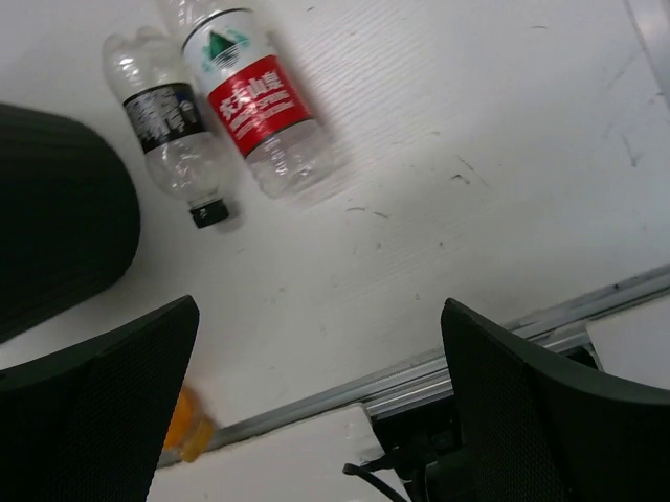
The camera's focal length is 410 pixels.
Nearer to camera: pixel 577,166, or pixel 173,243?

pixel 577,166

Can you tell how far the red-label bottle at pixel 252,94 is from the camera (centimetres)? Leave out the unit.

28.1

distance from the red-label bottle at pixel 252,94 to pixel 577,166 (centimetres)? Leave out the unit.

24.2

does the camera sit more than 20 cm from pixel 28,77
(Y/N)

Y.

